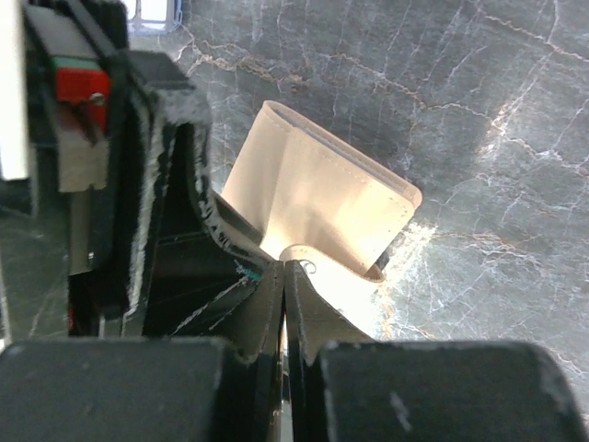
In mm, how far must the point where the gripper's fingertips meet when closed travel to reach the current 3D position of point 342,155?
51

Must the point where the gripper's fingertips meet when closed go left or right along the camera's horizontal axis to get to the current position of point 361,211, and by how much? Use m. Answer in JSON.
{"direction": "right", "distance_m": 0.030}

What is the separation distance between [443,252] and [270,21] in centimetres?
12.2

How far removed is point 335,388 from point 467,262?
15.8cm

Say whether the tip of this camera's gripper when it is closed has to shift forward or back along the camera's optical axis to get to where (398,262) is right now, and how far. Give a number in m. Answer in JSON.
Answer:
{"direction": "forward", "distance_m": 0.035}

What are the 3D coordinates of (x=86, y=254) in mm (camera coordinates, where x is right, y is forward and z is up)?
(-44, 84, -7)

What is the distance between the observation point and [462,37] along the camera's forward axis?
0.141 metres

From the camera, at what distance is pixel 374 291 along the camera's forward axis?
0.192 metres

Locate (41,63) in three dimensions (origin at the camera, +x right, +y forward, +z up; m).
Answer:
(-0.040, 0.063, 0.025)

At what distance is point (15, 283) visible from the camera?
66 millimetres

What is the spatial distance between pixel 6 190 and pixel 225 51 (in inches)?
5.31

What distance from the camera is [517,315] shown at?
0.174 metres

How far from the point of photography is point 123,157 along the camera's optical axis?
0.240ft

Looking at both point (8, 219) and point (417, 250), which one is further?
point (417, 250)

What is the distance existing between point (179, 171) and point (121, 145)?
0.044ft

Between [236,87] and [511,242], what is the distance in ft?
0.441

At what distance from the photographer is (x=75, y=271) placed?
0.083 meters

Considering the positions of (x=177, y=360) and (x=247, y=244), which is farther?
(x=247, y=244)

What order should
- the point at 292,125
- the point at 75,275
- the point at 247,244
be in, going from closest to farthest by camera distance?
the point at 75,275
the point at 247,244
the point at 292,125

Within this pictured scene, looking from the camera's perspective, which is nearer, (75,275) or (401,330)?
(75,275)

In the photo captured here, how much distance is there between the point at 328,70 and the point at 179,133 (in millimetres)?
105

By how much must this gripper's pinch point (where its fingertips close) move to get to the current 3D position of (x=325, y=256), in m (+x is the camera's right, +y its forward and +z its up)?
(0.016, 0.021, 0.003)

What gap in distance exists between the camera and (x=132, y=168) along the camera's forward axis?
0.236 feet

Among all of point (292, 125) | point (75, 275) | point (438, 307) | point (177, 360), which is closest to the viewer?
point (177, 360)

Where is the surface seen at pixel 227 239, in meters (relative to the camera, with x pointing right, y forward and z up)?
(-0.018, 0.107, -0.005)

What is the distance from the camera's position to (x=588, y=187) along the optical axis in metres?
0.146

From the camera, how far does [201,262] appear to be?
0.386 ft
